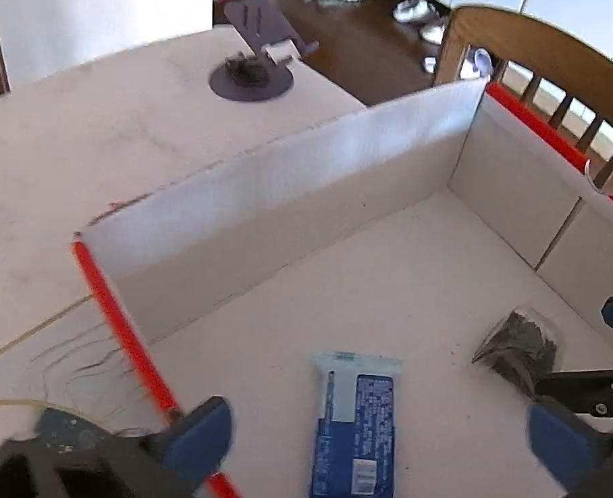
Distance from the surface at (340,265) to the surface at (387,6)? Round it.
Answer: 93 inches
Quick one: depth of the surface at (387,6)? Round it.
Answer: 92 inches
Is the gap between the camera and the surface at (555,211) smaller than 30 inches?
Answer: yes
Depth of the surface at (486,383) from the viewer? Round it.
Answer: 12 inches
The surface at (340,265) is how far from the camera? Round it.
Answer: 14 inches
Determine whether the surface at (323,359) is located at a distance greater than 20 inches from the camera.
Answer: no
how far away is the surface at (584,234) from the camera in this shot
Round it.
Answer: 12 inches
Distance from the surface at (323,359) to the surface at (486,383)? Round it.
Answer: 4 inches
